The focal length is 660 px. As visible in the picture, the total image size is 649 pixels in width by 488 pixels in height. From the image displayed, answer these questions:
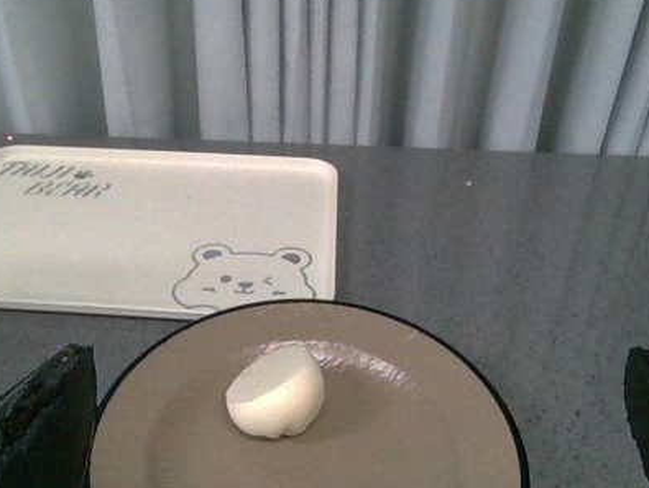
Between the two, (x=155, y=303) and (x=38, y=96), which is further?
(x=38, y=96)

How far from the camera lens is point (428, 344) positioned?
411mm

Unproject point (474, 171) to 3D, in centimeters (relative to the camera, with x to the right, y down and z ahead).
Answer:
(16.3, -8.0, 72.1)

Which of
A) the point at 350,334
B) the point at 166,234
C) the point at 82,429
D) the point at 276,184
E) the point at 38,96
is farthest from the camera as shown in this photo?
the point at 38,96

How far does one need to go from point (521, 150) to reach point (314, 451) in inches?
20.23

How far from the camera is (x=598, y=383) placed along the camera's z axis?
44.4 cm

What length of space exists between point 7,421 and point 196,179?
0.609 metres

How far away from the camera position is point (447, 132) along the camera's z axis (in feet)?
2.504

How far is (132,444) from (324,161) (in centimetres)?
41.0

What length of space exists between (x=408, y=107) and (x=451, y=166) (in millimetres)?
85

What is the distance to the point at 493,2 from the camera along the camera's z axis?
0.692 meters

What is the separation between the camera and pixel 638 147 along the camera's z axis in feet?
2.533

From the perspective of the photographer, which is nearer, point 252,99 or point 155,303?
point 155,303

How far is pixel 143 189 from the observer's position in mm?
647

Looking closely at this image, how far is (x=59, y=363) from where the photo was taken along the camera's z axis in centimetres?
8.9

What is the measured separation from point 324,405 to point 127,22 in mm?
470

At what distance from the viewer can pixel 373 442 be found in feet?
1.247

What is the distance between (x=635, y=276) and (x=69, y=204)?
511 mm

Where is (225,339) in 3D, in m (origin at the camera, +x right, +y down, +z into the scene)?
(-0.062, 0.059, 0.410)

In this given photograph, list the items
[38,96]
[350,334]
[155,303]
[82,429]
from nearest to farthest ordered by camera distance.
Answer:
[82,429] < [350,334] < [155,303] < [38,96]

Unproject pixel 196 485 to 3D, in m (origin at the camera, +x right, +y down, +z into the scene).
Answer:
(-0.068, 0.128, 0.349)

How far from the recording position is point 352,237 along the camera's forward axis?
58.8 centimetres

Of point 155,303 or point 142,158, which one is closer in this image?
point 155,303
